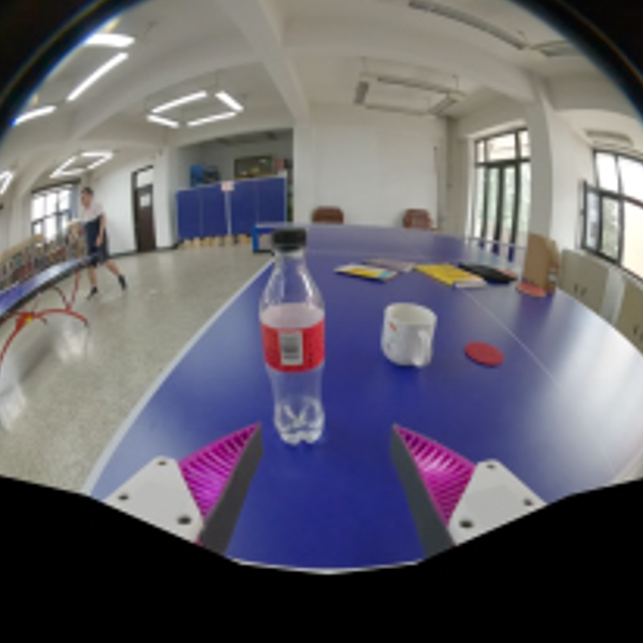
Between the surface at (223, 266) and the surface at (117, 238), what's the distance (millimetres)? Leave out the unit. 5758
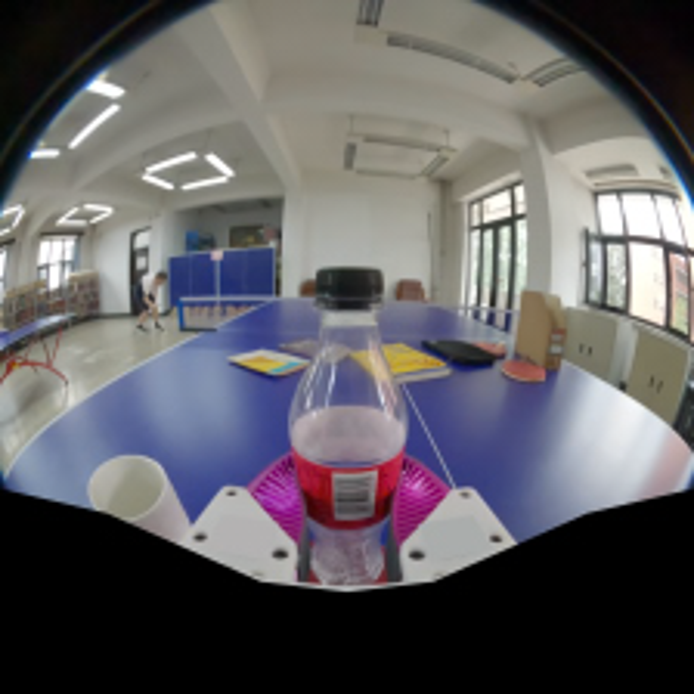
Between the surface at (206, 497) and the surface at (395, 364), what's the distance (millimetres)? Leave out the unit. 575
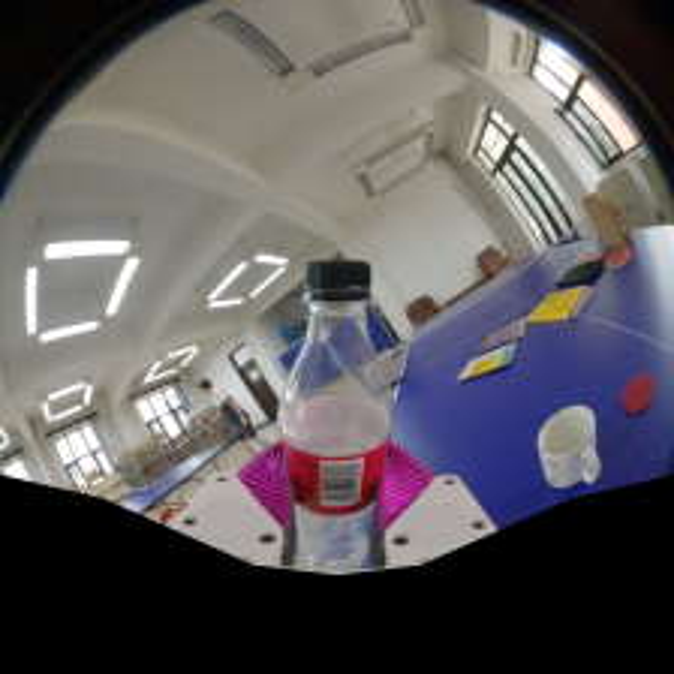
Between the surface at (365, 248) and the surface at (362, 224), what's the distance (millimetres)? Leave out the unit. 642
